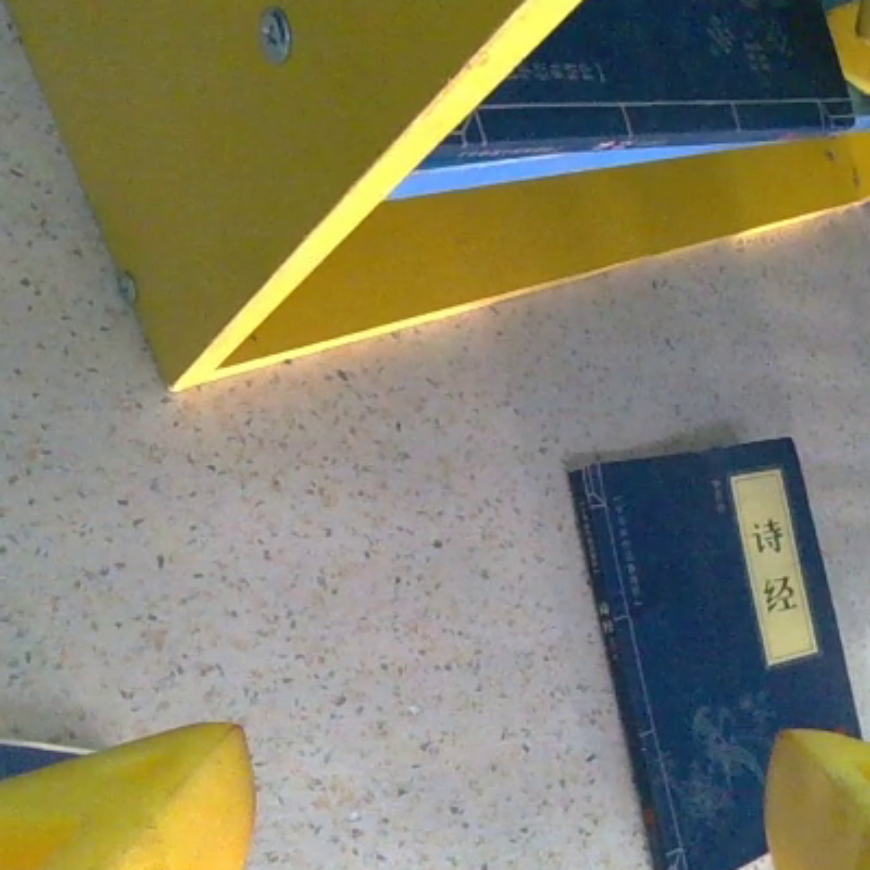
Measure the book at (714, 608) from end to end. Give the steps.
Real size ≈ 17.6 cm
Edge pixels: (681, 456), (765, 836)
Size in the image = sqrt((765 - 681)^2 + (836 - 456)^2) = 389 px
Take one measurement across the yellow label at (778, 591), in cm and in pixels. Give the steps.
Real size ≈ 9.1 cm
Edge pixels: (753, 474), (793, 659)
Size in the image = sqrt((793 - 753)^2 + (659 - 474)^2) = 189 px
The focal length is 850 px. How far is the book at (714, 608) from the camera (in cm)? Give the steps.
Depth = focal length * real size / size in the image = 850 * 17.6 / 389 = 38.5 cm
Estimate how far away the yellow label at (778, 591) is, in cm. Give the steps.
Depth = focal length * real size / size in the image = 850 * 9.1 / 189 = 40.9 cm
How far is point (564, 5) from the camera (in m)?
0.129
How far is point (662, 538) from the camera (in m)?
0.385
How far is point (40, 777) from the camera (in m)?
0.076
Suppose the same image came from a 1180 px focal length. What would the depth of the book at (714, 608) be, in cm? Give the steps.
Depth = focal length * real size / size in the image = 1180 * 17.6 / 389 = 53.4 cm
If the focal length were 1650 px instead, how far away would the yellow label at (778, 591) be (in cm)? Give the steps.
Depth = focal length * real size / size in the image = 1650 * 9.1 / 189 = 79.4 cm
